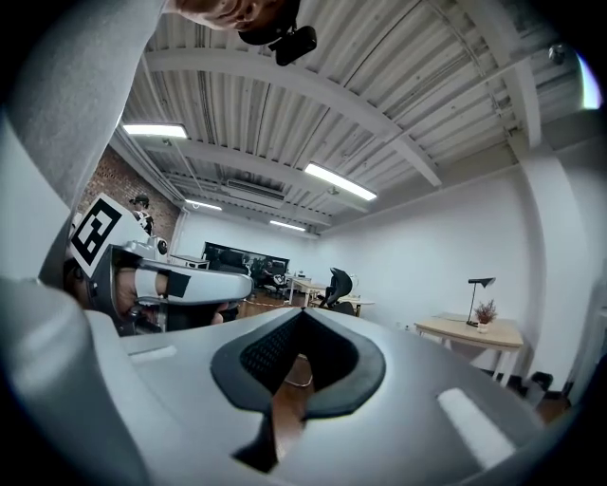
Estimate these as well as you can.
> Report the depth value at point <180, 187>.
347 cm
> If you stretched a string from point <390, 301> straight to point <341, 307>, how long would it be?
213 cm
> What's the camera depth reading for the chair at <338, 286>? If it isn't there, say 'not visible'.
66 cm
